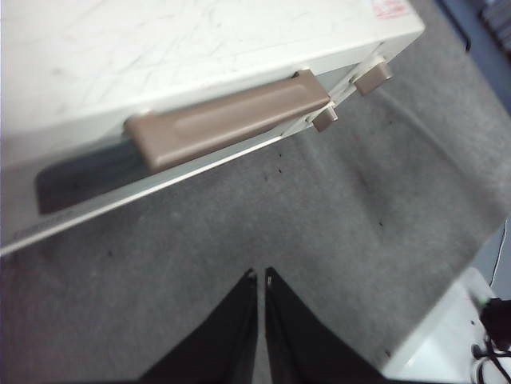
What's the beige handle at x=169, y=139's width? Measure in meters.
0.027 m
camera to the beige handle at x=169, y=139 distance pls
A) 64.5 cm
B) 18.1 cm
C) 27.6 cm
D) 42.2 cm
B
